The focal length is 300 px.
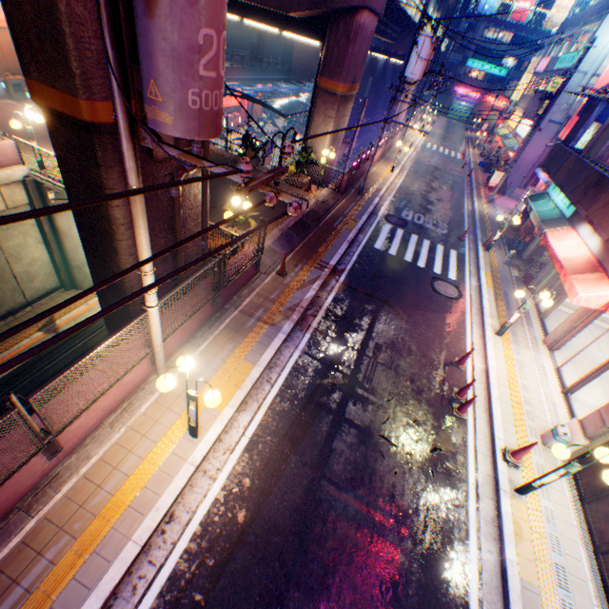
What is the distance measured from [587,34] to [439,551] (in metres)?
36.2

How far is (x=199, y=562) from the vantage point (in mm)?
5133

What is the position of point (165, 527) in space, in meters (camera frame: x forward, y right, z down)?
(5.35, -2.45, 3.92)

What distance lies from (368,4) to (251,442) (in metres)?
17.9

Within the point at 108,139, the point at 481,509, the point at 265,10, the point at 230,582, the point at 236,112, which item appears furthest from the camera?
the point at 236,112

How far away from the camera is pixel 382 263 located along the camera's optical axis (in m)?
13.8

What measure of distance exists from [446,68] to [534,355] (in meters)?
75.4

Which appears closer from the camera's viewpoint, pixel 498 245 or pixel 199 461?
pixel 199 461

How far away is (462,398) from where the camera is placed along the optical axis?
354 inches

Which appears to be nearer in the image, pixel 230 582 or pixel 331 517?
pixel 230 582

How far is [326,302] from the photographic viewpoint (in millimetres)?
10914

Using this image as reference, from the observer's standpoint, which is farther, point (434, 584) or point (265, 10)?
point (265, 10)

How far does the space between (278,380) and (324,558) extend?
149 inches

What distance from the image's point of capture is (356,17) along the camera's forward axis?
44.6 feet

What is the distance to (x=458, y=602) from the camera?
18.1 ft

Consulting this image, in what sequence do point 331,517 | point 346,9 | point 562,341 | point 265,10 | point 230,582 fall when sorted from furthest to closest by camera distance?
1. point 265,10
2. point 346,9
3. point 562,341
4. point 331,517
5. point 230,582

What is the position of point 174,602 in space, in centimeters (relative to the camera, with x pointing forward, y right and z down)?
(473, -202, 464)

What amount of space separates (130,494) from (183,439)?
3.96 feet

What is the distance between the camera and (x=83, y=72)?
4.64 m

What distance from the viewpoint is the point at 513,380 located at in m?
9.79

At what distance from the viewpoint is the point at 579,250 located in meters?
11.1

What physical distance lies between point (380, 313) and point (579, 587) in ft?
25.5

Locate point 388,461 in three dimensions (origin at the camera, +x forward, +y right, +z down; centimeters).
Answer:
(713, 197, 369)
